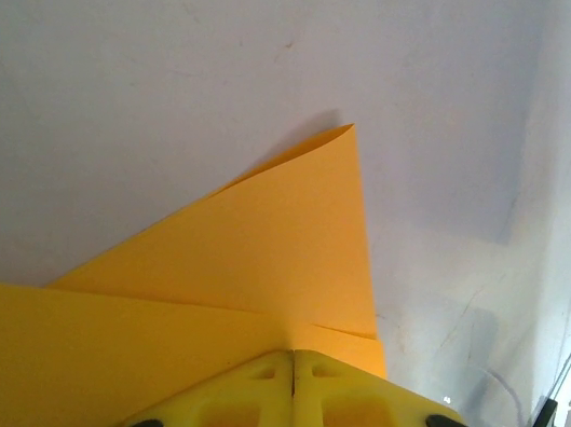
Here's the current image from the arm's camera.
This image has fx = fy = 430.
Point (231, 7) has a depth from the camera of 2.6 inches.
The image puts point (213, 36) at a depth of 2.5 inches.
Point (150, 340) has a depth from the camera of 2.6 inches.
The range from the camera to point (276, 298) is 3.5 inches.
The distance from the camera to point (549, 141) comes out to 9.1 inches.
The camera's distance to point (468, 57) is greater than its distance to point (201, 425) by 2.5 inches.
